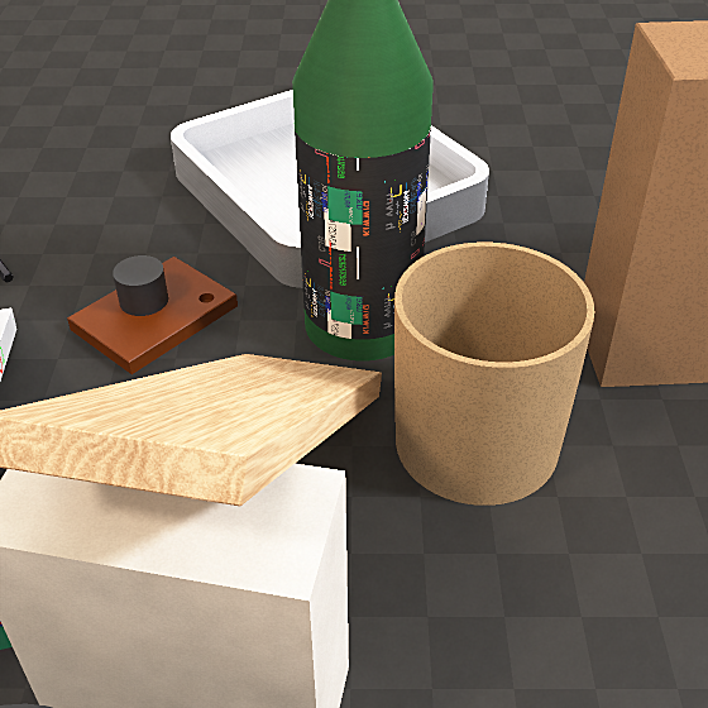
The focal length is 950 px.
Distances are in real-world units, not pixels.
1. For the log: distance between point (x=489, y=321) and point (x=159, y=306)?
18 centimetres
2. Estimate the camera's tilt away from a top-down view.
48 degrees
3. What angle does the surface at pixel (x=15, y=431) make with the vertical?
38 degrees
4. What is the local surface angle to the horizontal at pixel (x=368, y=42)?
65 degrees
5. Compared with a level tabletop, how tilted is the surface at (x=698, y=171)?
90 degrees
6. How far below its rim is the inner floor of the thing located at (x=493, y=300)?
8 centimetres
